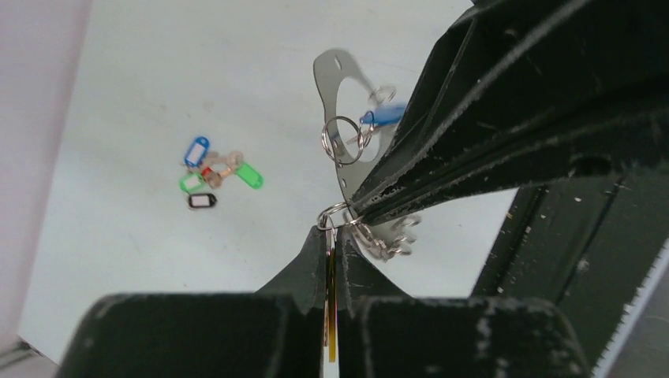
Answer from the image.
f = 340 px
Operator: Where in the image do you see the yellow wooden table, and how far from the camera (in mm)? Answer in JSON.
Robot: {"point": null, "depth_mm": null}
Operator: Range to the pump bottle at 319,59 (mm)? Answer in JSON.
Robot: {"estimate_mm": null}
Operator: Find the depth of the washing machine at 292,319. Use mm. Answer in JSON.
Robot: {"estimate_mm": null}
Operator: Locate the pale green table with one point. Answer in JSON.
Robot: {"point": [143, 71]}
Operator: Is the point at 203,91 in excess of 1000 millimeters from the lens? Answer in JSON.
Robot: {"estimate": false}
